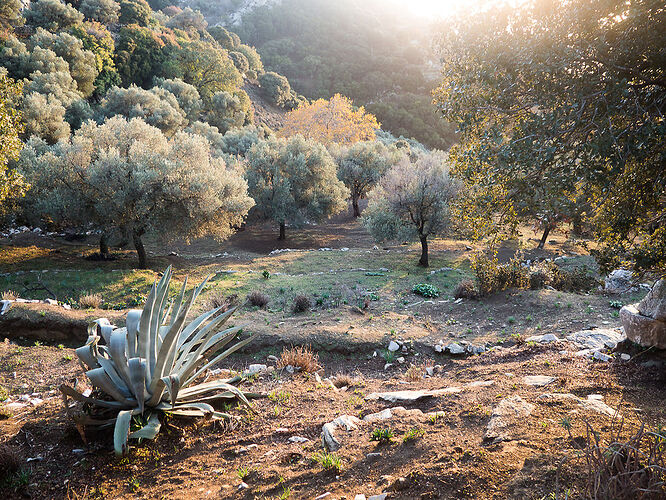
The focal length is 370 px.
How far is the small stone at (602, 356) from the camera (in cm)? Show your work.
Endpoints: (592, 354), (612, 359)
Physical size ≈ 31.0 cm
Size in the image = √((612 − 592)² + (359 − 354)²) = 21 px
Depth = focal length × physical size / size in the image = 370 × 31.0 / 21 = 546.2 cm
